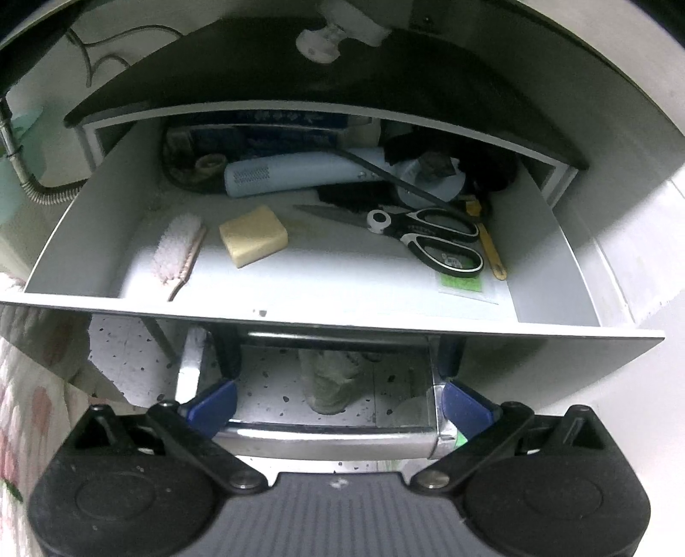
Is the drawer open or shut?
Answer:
Open
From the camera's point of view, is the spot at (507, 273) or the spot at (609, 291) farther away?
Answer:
The spot at (507, 273).
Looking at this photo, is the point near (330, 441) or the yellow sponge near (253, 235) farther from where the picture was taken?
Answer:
The yellow sponge, by depth.
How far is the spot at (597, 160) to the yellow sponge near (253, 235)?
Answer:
322 millimetres
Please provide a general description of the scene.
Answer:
The view looks down into a white drawer beneath a dark, glossy surface, with various household items gathered mostly toward its back and right side. A gripper with two dark fingers and blue pads appears at the bottom of the view. A speckled floor is visible below the drawer, and a fabric with a red pattern lies at the left.
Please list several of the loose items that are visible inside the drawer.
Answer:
Scissors, sponge, small brush, light blue tube-like item, black cable
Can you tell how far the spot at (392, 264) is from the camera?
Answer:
283 millimetres or so.
